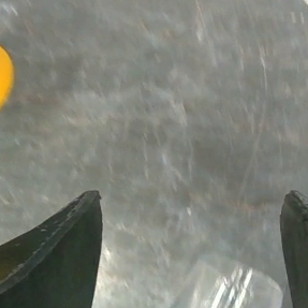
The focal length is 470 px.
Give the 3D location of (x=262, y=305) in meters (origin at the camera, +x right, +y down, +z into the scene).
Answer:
(0.077, 0.108, 0.325)

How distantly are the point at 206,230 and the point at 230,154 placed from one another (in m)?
0.061

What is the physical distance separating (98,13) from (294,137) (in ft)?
0.661

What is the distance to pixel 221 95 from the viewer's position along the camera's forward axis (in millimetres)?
365

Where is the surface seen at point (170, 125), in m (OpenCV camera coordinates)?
(0.014, -0.023, 0.371)

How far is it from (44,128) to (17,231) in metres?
0.087

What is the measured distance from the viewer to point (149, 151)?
14.60 inches

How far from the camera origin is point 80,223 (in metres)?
0.121

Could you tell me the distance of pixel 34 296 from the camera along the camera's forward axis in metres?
0.089

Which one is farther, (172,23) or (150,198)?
(172,23)

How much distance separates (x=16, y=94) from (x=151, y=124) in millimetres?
126

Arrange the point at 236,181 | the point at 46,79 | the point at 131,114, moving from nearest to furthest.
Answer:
the point at 236,181
the point at 131,114
the point at 46,79

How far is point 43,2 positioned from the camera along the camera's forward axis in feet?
1.399

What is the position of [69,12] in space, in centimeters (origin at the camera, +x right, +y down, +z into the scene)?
(-7.4, -12.6, 41.7)

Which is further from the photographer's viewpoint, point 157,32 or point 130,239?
point 157,32

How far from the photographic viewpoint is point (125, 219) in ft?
1.196

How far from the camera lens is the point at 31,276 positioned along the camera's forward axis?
0.088 metres

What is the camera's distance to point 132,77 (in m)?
0.388

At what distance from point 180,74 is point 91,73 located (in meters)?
0.077

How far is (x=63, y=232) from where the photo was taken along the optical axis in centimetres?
10.9

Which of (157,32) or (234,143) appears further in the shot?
(157,32)

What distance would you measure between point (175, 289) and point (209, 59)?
0.181m

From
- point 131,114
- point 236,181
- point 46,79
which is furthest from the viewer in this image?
point 46,79
